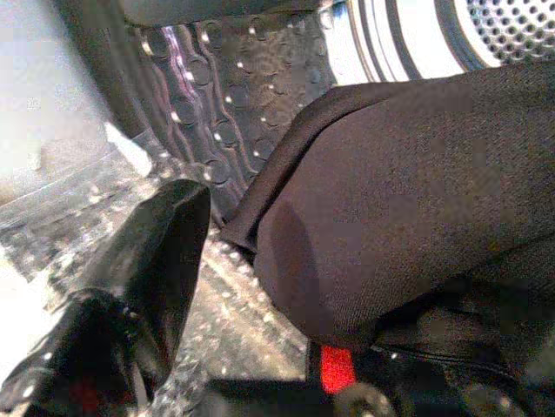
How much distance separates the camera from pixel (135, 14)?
The range from the camera to pixel (135, 14) is 0.234 metres.
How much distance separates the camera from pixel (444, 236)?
The range from the camera to pixel (444, 236) is 0.081 metres.
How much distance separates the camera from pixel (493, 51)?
The range from the camera to pixel (493, 51) is 0.466 metres.
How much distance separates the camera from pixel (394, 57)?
The range from the camera to pixel (394, 57) is 0.483 metres.
